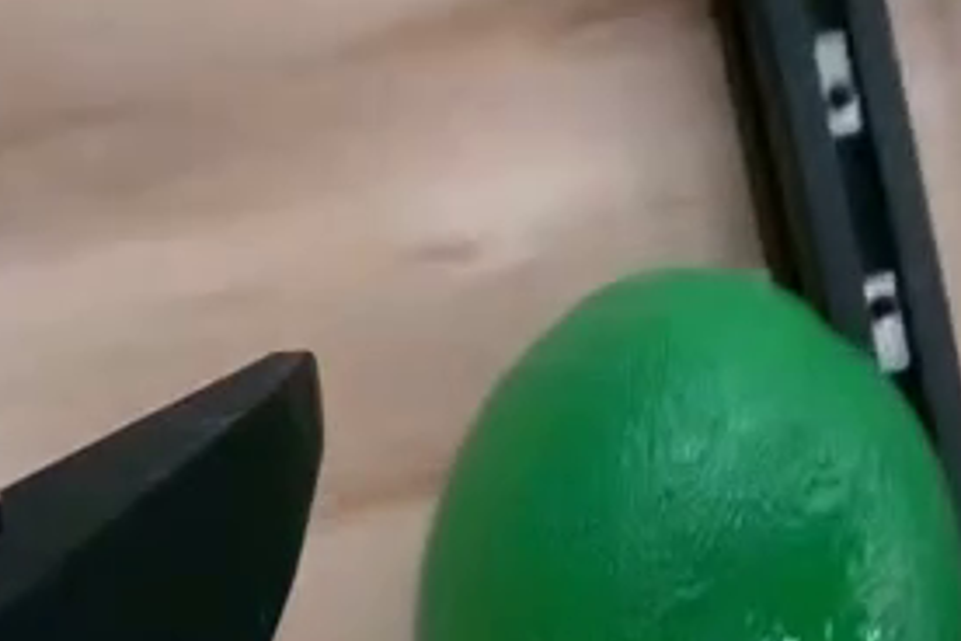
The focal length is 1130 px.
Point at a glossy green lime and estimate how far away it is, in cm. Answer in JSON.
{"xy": [698, 614], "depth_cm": 12.4}
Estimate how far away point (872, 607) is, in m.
0.129
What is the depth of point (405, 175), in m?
0.173
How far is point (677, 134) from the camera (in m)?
0.185
